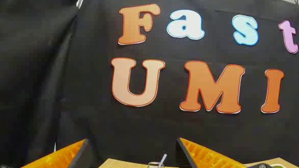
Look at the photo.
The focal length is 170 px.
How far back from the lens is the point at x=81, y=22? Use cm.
99.8 centimeters.

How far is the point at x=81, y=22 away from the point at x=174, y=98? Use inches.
32.8 inches.

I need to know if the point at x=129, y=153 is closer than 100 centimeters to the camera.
Yes.

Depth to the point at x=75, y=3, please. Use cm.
94.4 centimeters.

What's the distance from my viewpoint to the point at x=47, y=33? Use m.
0.708 meters.

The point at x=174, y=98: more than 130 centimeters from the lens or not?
No.

